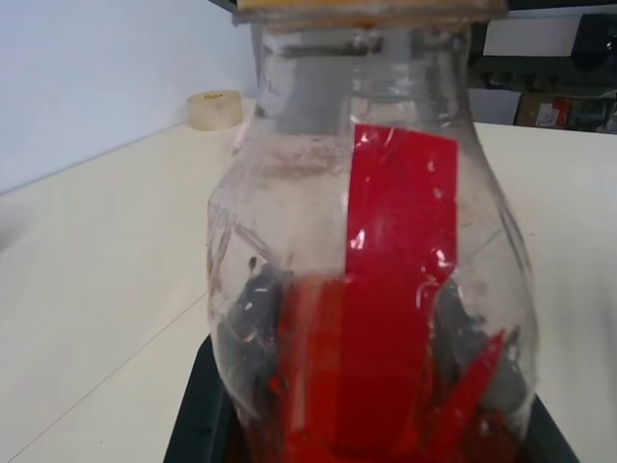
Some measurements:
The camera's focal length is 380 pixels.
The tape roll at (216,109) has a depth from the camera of 68.6 cm.
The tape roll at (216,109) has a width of 10.2 cm.
